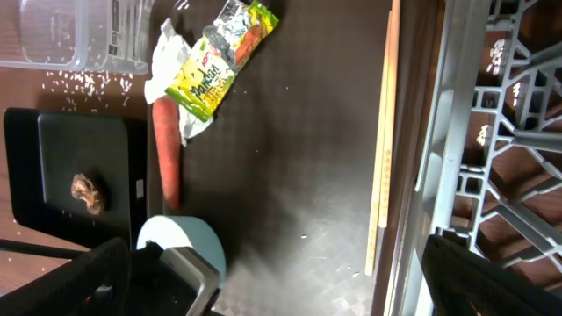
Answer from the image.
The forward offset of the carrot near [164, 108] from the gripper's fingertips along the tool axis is 24.2 centimetres.
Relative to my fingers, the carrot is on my left.
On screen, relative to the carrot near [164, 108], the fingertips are lower.
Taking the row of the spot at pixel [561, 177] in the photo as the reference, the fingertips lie below it.
